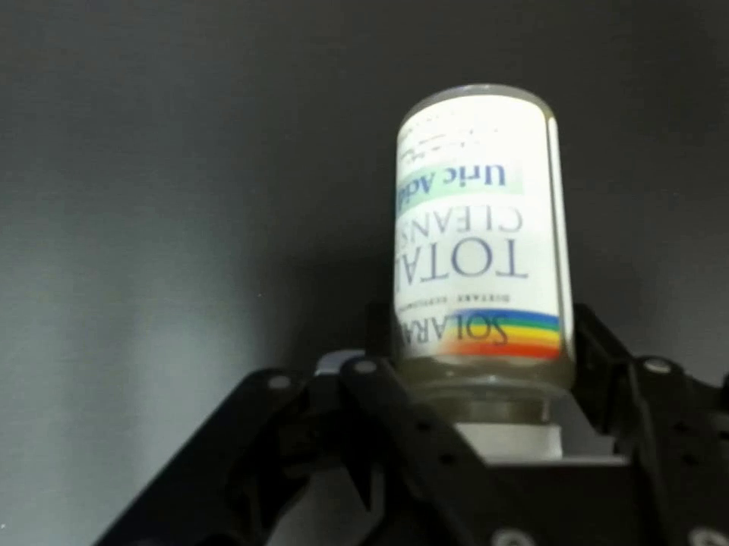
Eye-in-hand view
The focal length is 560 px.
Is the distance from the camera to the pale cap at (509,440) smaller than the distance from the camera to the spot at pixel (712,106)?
yes
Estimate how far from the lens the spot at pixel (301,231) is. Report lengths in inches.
7.7
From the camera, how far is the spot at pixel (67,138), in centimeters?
19.6
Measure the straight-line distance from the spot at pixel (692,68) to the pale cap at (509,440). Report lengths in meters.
0.178
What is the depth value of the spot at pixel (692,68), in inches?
8.5
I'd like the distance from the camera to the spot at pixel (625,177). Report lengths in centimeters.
20.7
